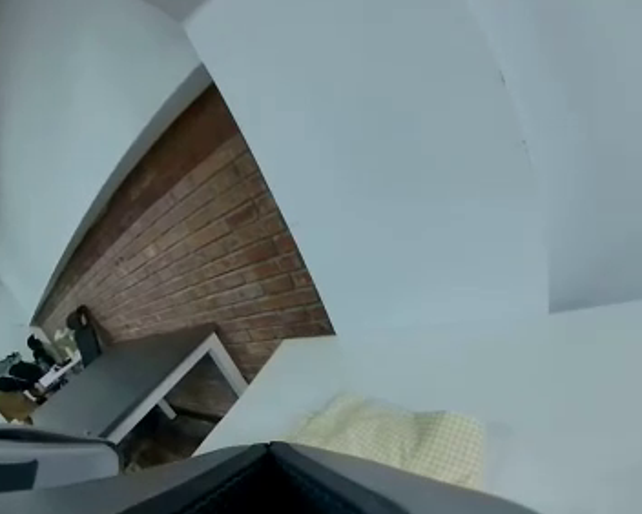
From where this photo was taken, how far away is the pants near (394, 438)?
29.7 cm
Could you estimate how far the surface at (35, 174) is from the camera?
93.2 cm
Does the surface at (143, 257) appear deeper in the image than the surface at (259, 383)? Return a boolean.
True
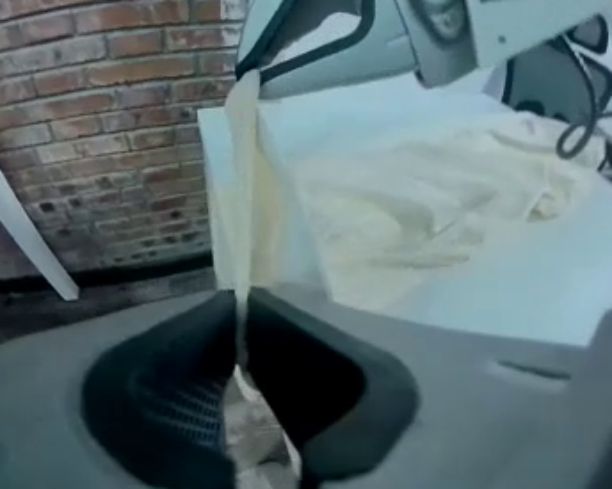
From where this photo was taken, how far away is the surface at (390, 164)?
33.8 cm
Could you estimate how far the pants near (440, 203) is from the camera?
29.9 cm
Does the surface at (442, 253) appear deeper in the image than the surface at (141, 91)? Return a boolean.
False
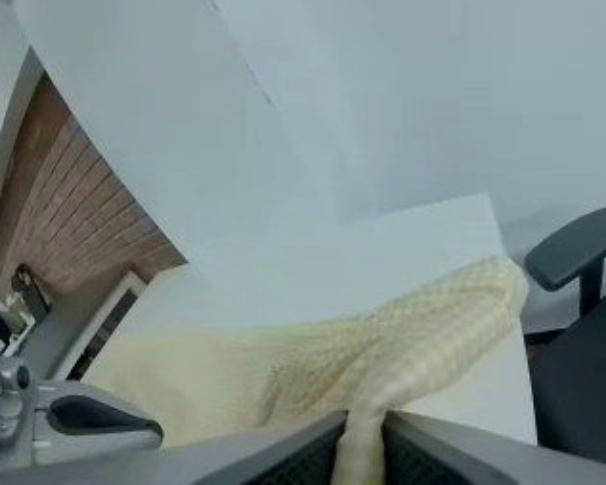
From where this photo was taken, how far away is the surface at (308, 56)?
48.3 cm
Could you estimate how far the surface at (121, 333) is from the camera?
61.7 cm
Does the surface at (132, 186) appear deeper in the image than the surface at (398, 115)? Return a boolean.
True
